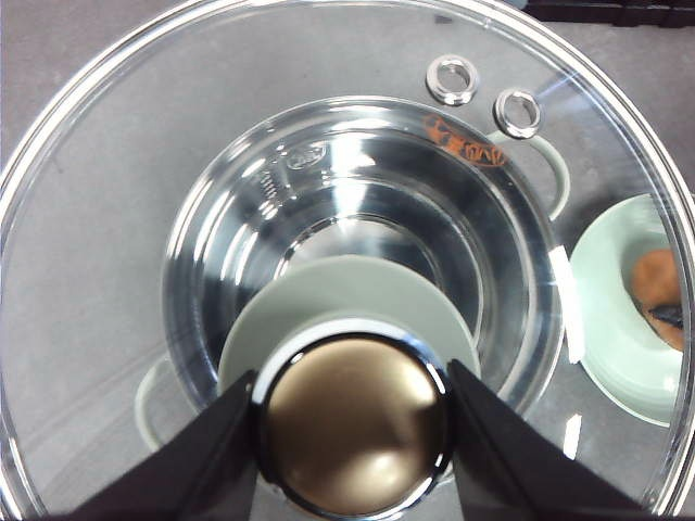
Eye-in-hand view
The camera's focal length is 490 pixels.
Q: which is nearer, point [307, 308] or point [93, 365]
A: Point [307, 308]
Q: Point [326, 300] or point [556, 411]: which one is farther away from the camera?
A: Point [556, 411]
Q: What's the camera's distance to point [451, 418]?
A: About 0.091 m
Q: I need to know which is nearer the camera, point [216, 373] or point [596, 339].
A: Point [216, 373]
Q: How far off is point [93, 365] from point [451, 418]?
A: About 0.411 m
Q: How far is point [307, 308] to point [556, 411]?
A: About 0.379 m
